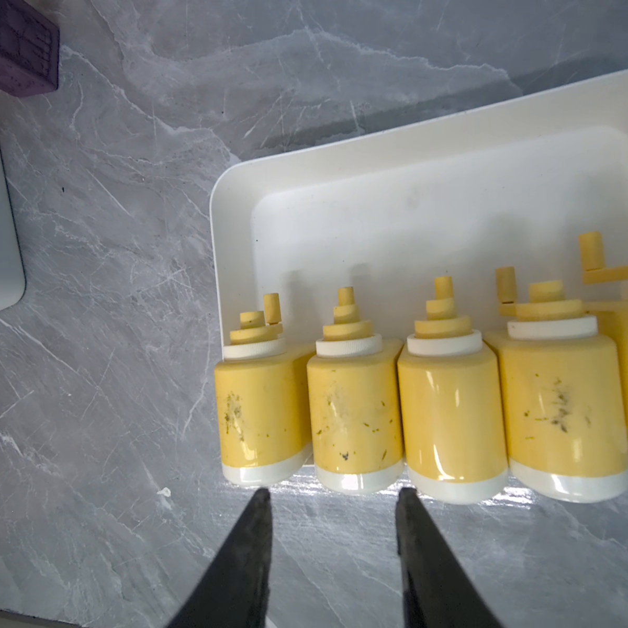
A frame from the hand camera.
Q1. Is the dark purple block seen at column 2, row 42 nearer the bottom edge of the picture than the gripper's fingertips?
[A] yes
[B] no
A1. [B] no

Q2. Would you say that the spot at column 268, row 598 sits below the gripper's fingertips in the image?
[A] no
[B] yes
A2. [B] yes

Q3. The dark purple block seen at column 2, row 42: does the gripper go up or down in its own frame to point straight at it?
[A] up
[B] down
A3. [A] up

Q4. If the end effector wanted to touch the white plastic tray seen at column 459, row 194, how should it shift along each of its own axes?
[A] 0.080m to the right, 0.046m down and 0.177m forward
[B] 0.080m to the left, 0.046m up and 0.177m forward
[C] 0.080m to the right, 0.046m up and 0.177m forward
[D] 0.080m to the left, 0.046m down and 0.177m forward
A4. [C] 0.080m to the right, 0.046m up and 0.177m forward

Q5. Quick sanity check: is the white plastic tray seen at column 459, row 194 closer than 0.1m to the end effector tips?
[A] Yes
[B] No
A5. [B] No

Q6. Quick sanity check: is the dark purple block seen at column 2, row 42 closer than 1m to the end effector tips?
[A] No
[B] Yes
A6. [B] Yes

